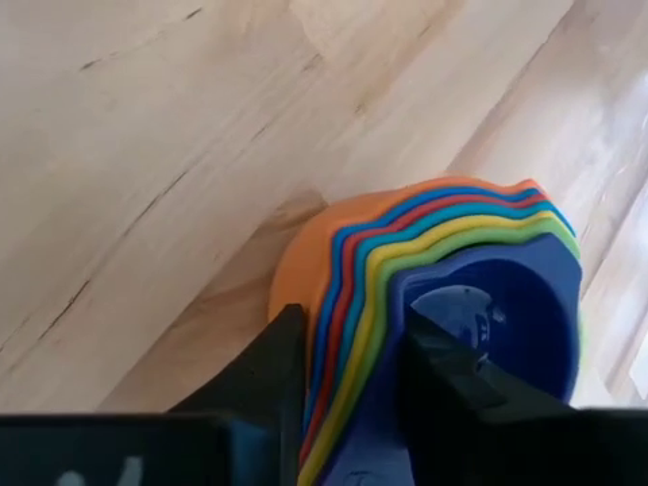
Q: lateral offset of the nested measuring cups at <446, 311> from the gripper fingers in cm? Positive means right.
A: 2.3
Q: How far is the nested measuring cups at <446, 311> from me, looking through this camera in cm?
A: 10.6
